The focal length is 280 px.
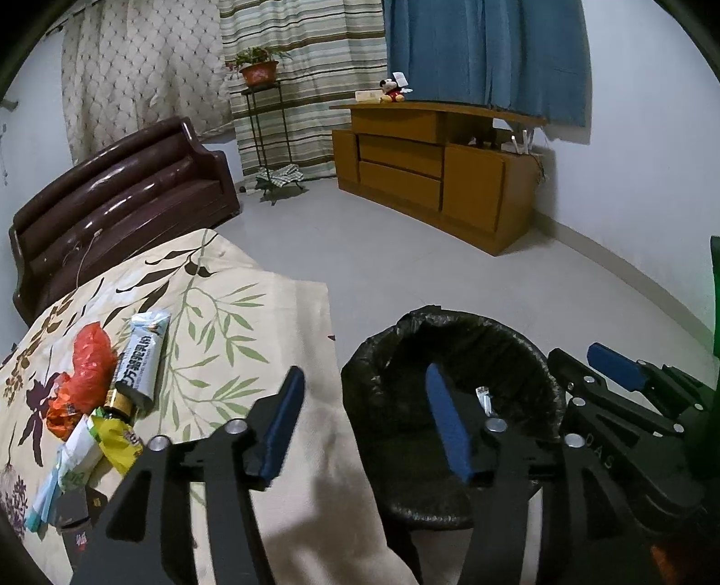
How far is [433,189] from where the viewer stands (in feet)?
4.393

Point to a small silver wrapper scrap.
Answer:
(485, 400)

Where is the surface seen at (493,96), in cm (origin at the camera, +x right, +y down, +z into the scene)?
(78.0, -117.5, 120.9)

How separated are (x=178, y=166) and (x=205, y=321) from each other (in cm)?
232.7

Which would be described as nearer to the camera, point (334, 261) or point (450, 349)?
point (450, 349)

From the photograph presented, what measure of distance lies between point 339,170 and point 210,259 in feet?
5.962

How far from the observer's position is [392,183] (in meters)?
1.568

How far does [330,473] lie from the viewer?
12.6 centimetres

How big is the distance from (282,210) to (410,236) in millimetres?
990

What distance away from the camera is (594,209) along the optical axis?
1.068 metres

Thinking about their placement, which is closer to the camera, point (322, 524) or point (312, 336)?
point (322, 524)

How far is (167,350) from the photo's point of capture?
0.608 ft

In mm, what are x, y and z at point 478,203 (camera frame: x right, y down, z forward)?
(544, -416, 1165)

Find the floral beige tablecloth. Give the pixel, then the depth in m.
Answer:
[252,315], 0.205 m

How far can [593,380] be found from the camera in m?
0.100

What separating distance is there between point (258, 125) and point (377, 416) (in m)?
2.276

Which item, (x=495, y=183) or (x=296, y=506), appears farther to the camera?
(x=495, y=183)

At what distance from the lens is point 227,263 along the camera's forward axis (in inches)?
13.30

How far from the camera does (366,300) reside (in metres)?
1.093
